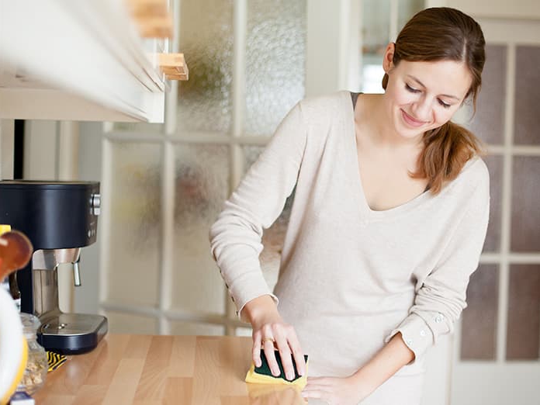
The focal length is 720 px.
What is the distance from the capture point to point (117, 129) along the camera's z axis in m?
2.42

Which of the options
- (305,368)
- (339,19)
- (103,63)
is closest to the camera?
(103,63)

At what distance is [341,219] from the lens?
1.50 metres

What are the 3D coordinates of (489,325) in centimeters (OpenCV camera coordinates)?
(85, 48, 280)

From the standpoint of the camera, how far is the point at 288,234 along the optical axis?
5.19 ft

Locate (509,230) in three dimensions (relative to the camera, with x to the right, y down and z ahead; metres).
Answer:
(0.91, 0.11, 2.75)

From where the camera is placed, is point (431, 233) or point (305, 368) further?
point (431, 233)

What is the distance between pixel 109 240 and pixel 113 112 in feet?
4.97

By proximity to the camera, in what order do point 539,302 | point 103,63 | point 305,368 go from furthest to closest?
point 539,302 → point 305,368 → point 103,63

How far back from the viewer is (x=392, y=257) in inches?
59.3

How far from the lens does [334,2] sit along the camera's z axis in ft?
7.37

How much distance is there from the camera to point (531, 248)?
277 cm

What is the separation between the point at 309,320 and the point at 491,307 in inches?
57.9

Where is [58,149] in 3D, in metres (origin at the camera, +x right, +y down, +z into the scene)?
(-0.69, -0.17, 2.37)

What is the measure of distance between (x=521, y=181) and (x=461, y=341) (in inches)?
25.9

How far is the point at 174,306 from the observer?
7.99 ft

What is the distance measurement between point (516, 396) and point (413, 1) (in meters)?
1.53

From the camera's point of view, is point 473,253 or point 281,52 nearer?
point 473,253

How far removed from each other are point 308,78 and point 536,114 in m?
0.99

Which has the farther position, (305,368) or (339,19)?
(339,19)

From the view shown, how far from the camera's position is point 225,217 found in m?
1.44

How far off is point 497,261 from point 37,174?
1697 mm

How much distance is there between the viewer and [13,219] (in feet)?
4.46
